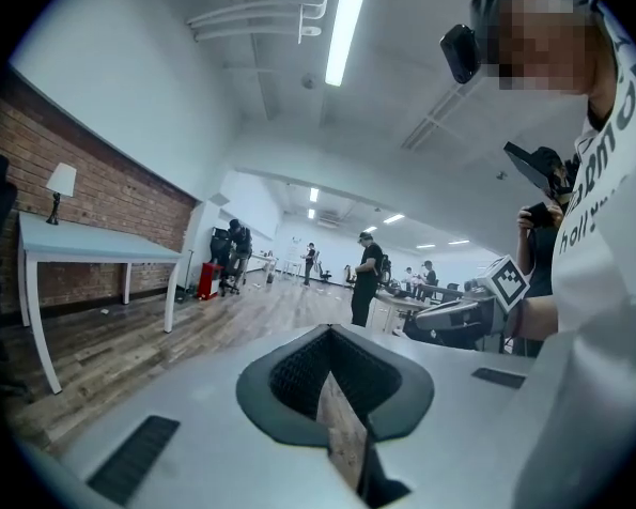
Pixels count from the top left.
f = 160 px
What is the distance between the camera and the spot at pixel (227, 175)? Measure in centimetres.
221

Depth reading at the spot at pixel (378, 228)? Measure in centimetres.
497

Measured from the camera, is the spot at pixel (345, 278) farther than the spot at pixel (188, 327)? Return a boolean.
True

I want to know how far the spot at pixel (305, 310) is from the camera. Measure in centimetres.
312

